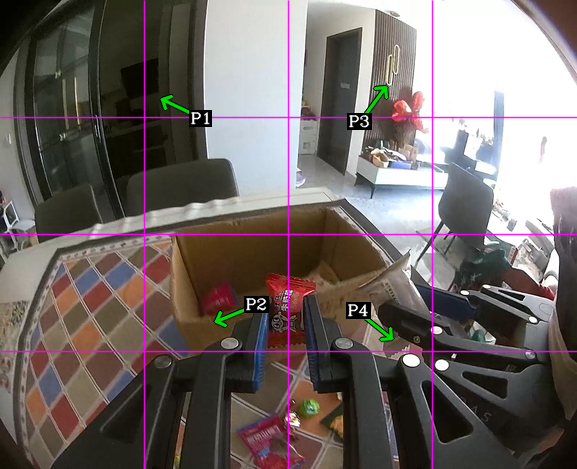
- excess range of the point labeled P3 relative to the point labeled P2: 1664 millimeters
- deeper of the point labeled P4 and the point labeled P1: the point labeled P1
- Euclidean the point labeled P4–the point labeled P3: 2716 millimeters
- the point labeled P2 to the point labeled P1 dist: 1578 millimeters
